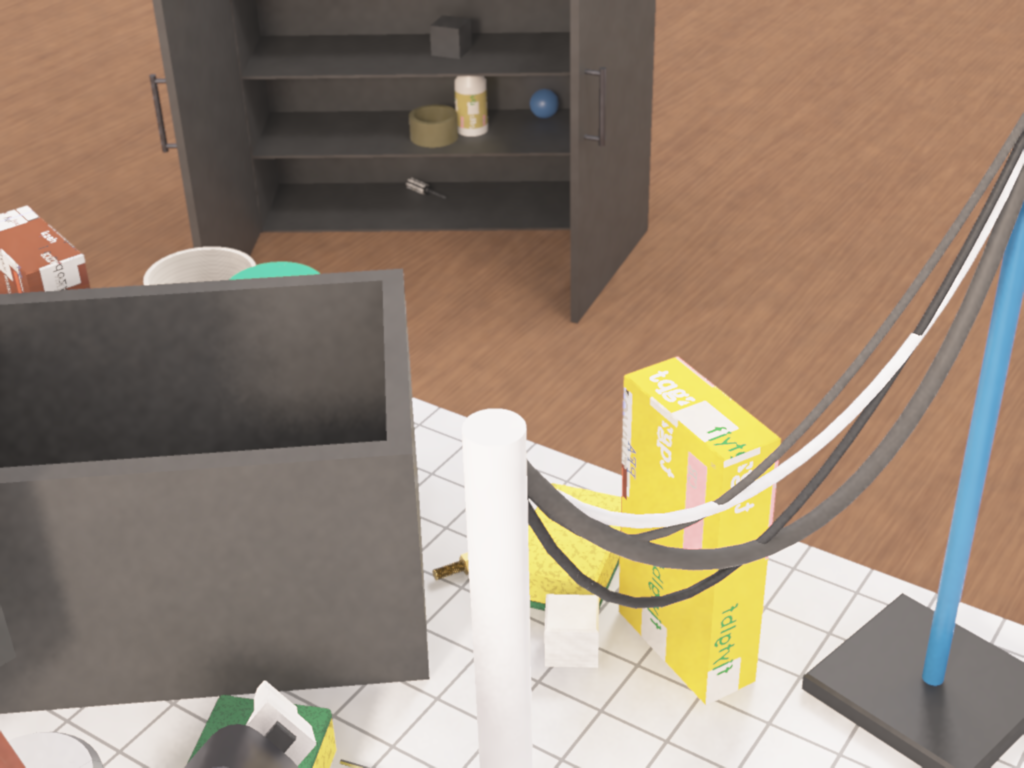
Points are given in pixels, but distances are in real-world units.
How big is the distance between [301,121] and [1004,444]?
1503mm

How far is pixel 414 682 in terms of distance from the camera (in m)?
0.866

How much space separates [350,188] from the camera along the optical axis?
3.027m

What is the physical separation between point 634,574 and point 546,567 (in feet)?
0.192

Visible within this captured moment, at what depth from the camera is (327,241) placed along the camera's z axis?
284.9 cm

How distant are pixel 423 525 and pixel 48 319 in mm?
280

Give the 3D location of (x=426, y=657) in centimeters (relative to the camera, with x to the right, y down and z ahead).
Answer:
(-5.1, 16.2, 85.7)

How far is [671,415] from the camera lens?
2.551ft

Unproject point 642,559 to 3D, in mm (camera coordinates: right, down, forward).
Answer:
(49, 66, 544)

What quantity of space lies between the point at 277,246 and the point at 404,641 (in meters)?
2.071

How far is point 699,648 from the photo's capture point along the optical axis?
32.67 inches

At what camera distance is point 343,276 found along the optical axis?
93.0 cm

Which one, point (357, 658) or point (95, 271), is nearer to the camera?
point (357, 658)

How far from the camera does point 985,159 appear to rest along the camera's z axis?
3084 mm

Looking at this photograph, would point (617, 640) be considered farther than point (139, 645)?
Yes

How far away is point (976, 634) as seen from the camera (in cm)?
88.9
